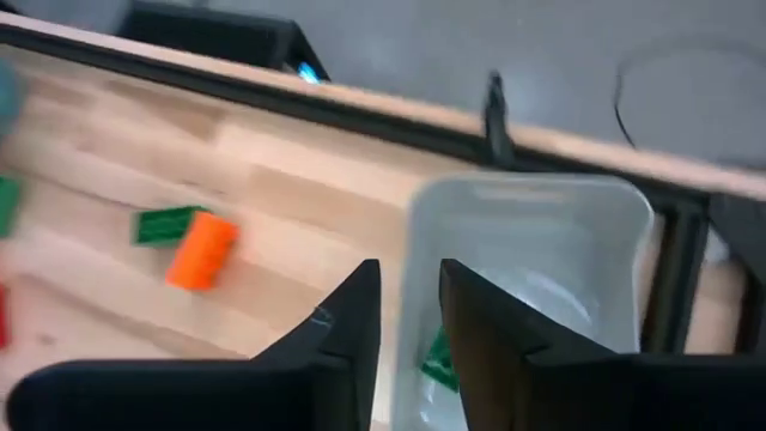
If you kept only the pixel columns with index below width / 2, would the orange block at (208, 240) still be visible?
yes
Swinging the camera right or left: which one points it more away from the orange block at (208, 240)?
right
